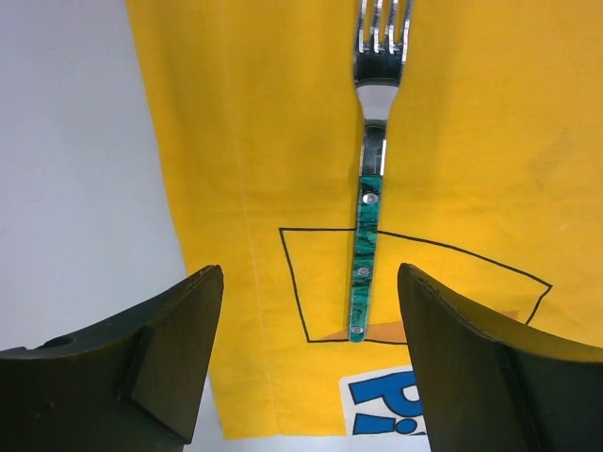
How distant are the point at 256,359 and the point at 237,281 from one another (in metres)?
0.07

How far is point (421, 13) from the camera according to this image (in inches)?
6.38

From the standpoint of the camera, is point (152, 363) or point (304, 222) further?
point (304, 222)

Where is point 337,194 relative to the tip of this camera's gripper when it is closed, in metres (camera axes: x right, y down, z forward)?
(0.016, -0.037, 0.051)

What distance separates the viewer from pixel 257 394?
273mm

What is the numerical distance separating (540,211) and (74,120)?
0.25 meters

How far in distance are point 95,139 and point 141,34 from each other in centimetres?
6.0

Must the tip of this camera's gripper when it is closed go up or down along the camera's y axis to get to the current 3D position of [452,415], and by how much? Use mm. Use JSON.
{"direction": "down", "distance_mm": 29}

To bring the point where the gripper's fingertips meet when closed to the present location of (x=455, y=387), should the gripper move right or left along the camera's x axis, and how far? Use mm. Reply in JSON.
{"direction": "right", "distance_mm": 36}

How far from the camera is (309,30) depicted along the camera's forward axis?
0.544 feet

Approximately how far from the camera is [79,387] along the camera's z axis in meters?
0.06

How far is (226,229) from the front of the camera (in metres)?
0.21

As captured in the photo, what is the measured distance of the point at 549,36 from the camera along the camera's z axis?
0.17 metres

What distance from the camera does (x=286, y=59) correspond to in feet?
0.56

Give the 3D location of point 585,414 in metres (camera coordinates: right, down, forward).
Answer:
(0.040, 0.027, 0.052)

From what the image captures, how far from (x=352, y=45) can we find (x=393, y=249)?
0.11 meters

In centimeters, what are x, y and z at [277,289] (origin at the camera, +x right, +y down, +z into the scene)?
(-1.8, 3.9, 23.0)

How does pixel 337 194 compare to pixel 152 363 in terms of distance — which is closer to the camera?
pixel 152 363

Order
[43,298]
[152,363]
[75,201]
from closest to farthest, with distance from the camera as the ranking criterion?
[152,363]
[75,201]
[43,298]

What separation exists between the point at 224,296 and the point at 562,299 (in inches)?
8.36

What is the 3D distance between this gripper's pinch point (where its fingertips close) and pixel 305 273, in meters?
0.07

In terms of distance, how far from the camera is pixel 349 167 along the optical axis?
194 millimetres

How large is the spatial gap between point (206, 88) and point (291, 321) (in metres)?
0.15

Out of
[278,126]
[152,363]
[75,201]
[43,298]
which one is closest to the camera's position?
[152,363]

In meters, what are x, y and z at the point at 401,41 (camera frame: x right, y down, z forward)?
(0.044, -0.084, 0.167)

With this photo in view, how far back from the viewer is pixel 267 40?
0.17m
